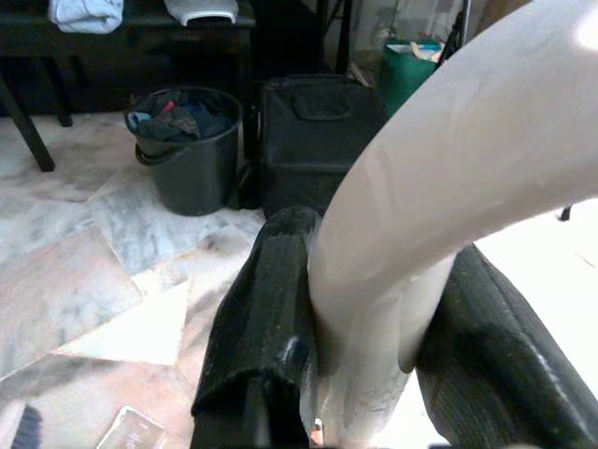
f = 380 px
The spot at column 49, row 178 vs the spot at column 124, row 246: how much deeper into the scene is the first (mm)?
143 mm

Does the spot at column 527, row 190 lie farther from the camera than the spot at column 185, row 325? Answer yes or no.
no

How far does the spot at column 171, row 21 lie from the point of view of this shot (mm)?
863 mm

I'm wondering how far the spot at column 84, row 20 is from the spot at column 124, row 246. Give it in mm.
510 mm

